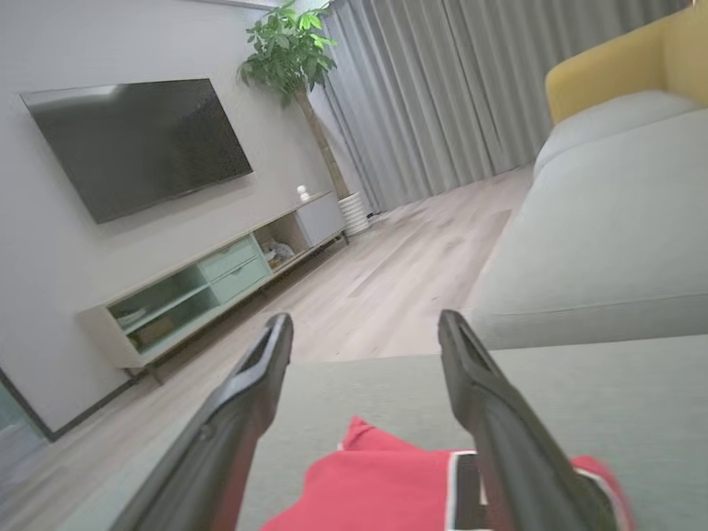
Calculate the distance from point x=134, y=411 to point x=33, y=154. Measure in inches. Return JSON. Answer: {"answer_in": 55.6}
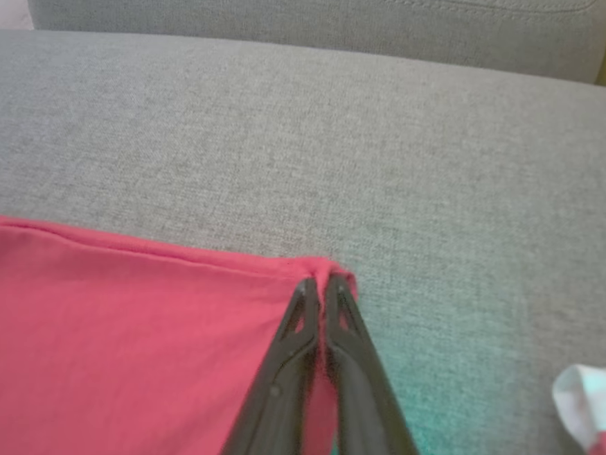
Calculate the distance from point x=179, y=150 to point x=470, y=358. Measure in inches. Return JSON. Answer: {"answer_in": 4.9}
